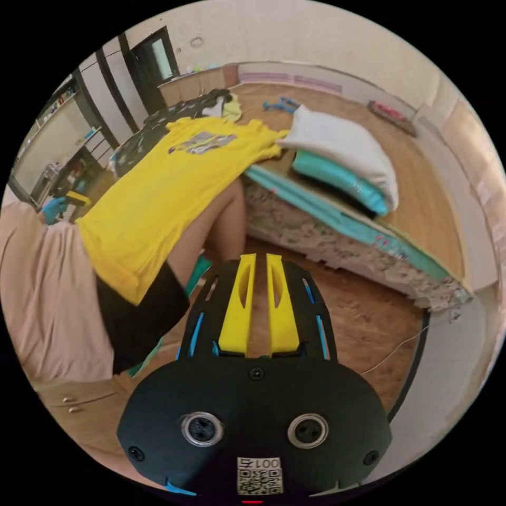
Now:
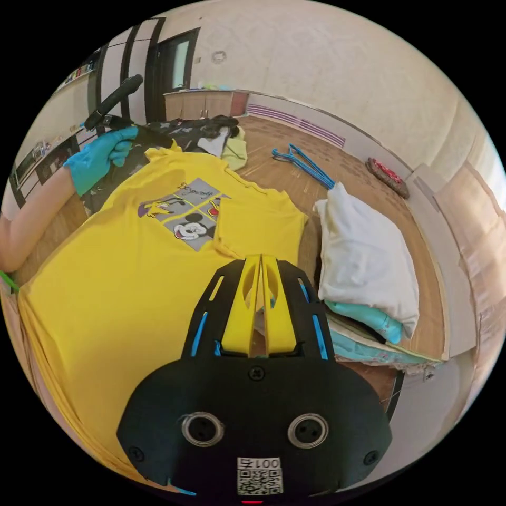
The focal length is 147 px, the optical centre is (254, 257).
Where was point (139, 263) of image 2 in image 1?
[177, 168]
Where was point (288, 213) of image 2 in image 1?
[271, 135]
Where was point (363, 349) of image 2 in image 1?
[355, 225]
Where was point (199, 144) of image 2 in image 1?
[203, 112]
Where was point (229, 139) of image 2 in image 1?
[225, 104]
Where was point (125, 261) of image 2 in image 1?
[169, 170]
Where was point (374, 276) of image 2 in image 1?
[316, 138]
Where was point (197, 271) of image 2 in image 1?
[210, 162]
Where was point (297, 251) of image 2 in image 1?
[277, 152]
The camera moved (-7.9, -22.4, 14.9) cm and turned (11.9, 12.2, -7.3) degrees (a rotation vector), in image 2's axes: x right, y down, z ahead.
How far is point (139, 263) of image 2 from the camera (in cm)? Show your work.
Match in image 1: (177, 168)
Lens distortion: too large to triangulate
Estimated depth ≈ 19.8 cm
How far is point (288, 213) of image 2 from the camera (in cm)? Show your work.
Match in image 1: (271, 135)
Lens distortion: too large to triangulate
Estimated depth ≈ 36.8 cm
